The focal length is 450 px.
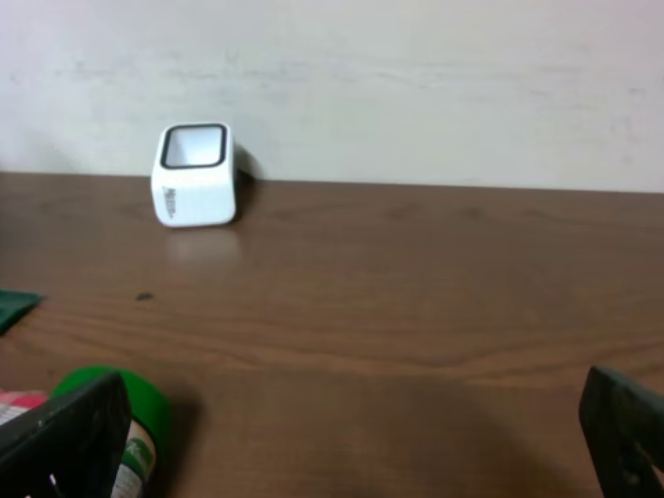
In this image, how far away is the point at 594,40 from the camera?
1.595ft

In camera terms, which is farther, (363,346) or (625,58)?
(625,58)

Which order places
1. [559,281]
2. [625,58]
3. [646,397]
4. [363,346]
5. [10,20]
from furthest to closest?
[10,20]
[625,58]
[559,281]
[363,346]
[646,397]

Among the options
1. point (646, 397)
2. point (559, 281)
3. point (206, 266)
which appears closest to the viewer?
point (646, 397)

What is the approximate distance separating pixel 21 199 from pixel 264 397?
0.487 m

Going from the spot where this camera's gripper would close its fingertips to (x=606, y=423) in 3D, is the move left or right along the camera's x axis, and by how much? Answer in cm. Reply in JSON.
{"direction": "right", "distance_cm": 5.0}

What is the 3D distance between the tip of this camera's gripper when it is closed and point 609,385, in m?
0.052

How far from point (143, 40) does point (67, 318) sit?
360 millimetres

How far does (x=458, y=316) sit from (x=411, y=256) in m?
0.098

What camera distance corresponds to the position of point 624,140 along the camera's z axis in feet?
1.763

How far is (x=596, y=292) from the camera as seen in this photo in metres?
0.394

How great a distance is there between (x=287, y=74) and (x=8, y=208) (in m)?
0.387

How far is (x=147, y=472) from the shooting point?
0.744ft

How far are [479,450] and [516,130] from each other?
0.416m

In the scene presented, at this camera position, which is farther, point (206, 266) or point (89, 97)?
point (89, 97)

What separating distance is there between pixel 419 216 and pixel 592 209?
0.702 feet

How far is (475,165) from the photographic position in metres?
0.580

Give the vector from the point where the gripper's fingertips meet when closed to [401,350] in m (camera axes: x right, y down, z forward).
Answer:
(0.050, 0.043, 0.245)

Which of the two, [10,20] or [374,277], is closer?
[374,277]

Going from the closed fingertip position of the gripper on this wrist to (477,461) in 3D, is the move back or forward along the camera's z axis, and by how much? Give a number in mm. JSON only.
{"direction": "forward", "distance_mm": 165}

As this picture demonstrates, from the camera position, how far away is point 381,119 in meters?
0.566

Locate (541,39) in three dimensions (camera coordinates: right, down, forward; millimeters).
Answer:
(237, -236, 493)

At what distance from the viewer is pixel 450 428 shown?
280 mm

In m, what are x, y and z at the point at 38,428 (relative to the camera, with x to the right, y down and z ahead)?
(-0.047, 0.029, 0.073)

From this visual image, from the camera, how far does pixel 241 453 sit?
0.271 meters

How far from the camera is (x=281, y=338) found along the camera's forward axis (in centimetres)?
35.6

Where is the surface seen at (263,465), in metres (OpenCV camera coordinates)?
(-0.040, 0.126, 0.263)
